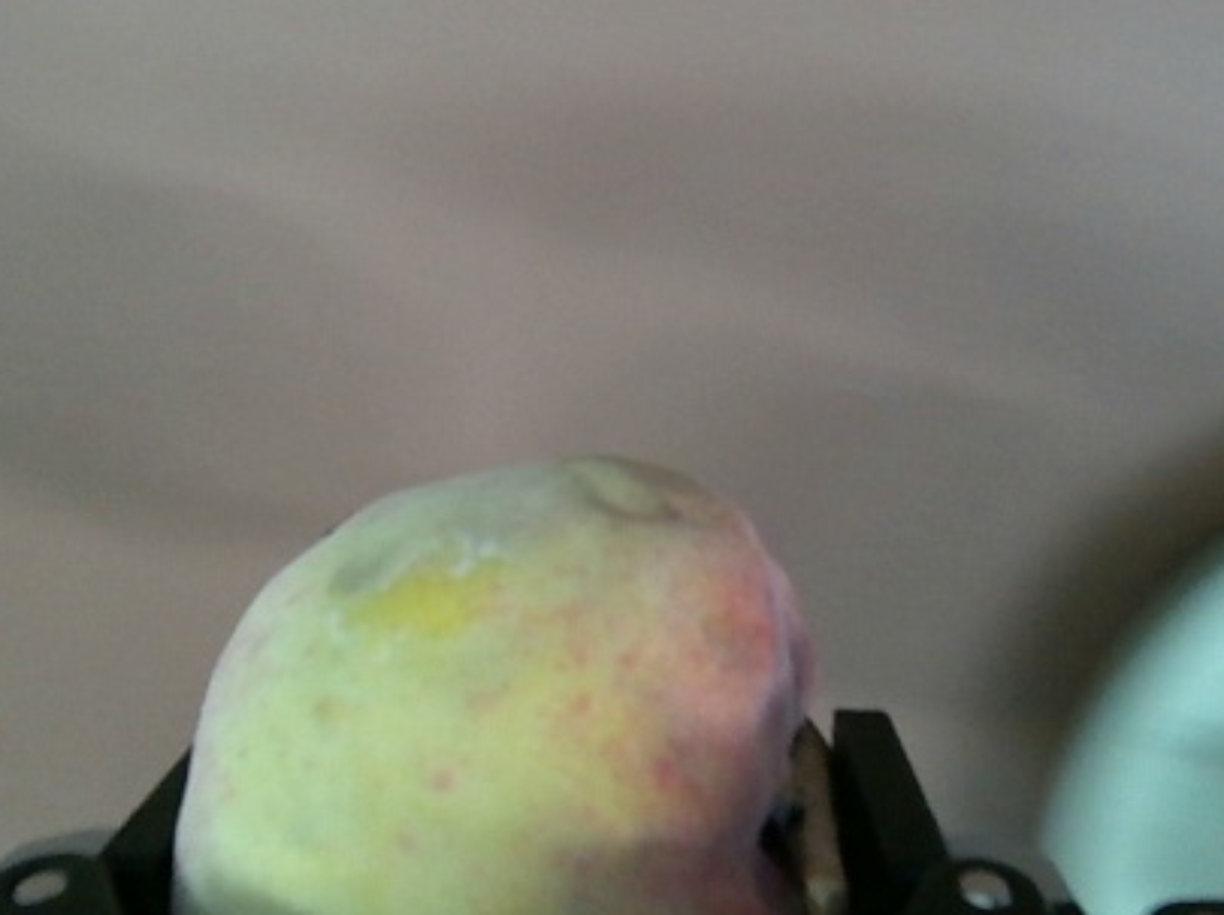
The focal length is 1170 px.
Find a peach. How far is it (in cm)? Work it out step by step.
Pixel: (497, 723)
Edges: (194, 753), (787, 753)
Size in pixels = 787 − 194 = 593 px
Real size ≈ 5.9 cm
Depth = focal length × real size ÷ size in pixels = 1170 × 5.9 ÷ 593 = 11.6 cm
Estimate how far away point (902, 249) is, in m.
0.262
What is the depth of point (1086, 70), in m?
0.252
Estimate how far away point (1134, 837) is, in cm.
30.3
